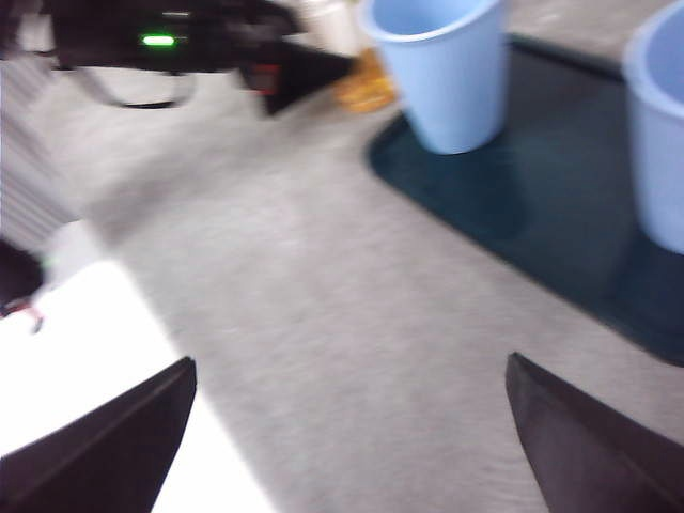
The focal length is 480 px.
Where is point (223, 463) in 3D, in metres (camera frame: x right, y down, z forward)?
(-0.077, 0.127, 0.295)

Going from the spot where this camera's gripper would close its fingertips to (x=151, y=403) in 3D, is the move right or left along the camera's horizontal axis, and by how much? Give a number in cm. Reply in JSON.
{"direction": "left", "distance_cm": 4.1}

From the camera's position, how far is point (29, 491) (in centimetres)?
6.8

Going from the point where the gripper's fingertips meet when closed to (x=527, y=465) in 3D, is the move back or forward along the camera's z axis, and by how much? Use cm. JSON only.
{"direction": "forward", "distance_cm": 11.3}

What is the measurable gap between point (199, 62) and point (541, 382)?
0.322m

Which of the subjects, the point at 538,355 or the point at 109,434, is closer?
the point at 109,434

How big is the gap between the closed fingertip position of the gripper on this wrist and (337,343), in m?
0.190

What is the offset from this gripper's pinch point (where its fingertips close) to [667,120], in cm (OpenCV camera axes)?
(12.2, -8.2, 6.4)

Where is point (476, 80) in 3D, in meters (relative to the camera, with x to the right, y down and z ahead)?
(0.076, -0.106, 0.294)

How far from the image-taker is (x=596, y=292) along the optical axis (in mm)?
264

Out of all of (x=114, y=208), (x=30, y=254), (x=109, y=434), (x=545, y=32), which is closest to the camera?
(x=109, y=434)

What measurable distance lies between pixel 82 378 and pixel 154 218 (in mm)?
153

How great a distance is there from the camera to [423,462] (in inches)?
10.02

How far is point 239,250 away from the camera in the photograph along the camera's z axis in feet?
1.273

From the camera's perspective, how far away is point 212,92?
536mm

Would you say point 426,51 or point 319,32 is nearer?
point 426,51

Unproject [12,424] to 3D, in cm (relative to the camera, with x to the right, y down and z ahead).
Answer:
(-26.4, 13.3, 37.6)

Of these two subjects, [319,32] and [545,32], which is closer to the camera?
[319,32]

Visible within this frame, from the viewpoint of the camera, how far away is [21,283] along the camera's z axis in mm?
415

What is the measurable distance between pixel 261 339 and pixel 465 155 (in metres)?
0.196

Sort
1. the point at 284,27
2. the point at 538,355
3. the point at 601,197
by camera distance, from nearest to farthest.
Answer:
the point at 538,355, the point at 601,197, the point at 284,27

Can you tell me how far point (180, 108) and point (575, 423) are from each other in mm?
546

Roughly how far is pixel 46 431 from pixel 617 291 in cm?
40.0

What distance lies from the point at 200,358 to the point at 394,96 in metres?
0.264

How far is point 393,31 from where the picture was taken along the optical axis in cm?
31.2

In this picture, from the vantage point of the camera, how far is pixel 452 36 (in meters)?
0.262

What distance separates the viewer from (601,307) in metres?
0.258
